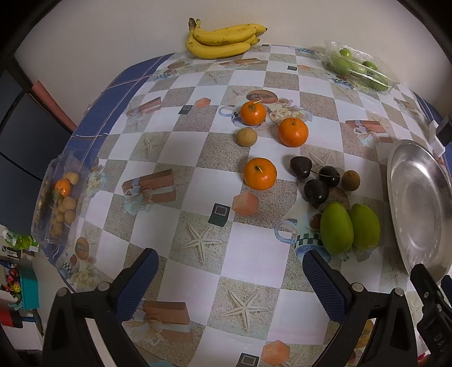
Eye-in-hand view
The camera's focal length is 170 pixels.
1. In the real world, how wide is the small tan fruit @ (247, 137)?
2.6 cm
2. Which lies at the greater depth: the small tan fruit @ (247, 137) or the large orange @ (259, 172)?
the small tan fruit
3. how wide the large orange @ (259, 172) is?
3.6 cm
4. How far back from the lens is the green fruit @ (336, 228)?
14.3 cm
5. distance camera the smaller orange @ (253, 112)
21.1 cm
